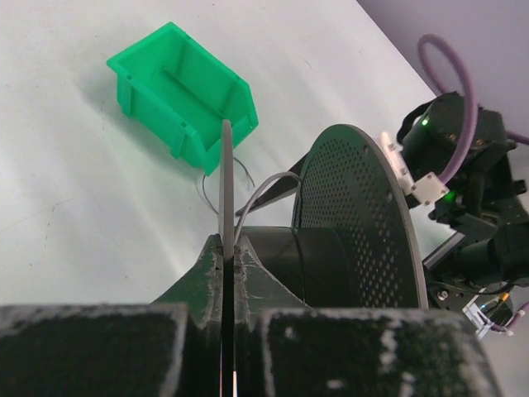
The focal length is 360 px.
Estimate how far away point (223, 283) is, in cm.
9.8
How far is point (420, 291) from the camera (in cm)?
11.6
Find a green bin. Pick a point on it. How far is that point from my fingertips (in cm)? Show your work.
Where the fingertips would meet: at (231, 244), depth ~ 14.9 cm
Green bin: at (179, 91), depth ~ 53.5 cm
Ahead = object depth - fingertip depth = 53.5 - 14.9 = 38.6 cm
Right of the fingertips ~ -8.1 cm
Down from the fingertips ~ -18.1 cm
Straight-line distance = sqrt(ahead**2 + right**2 + down**2) = sqrt(38.6**2 + (-8.1)**2 + (-18.1)**2) = 43.4 cm
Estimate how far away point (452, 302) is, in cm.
52.0
